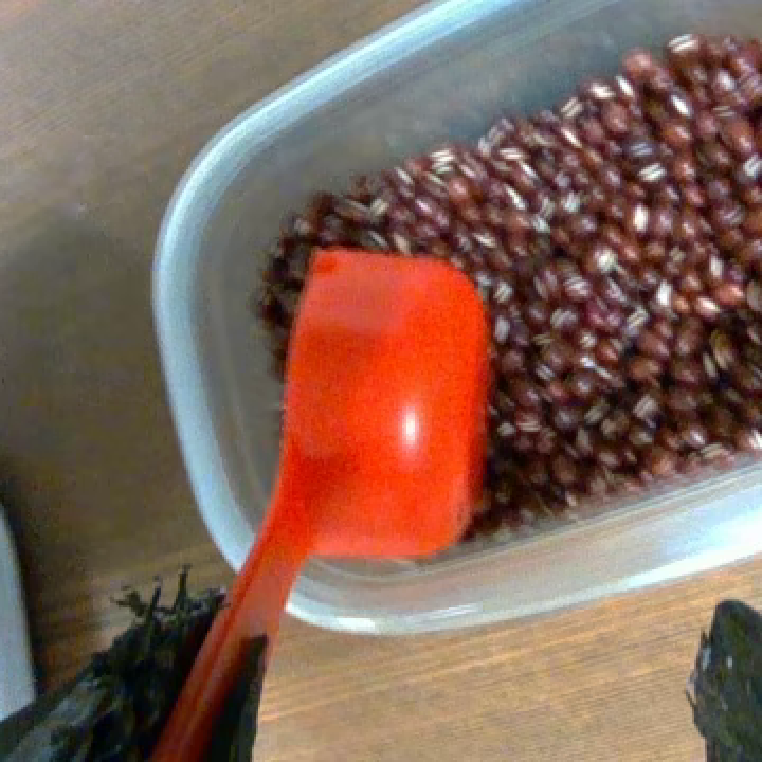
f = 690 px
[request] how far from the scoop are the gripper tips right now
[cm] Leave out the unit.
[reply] 5.0
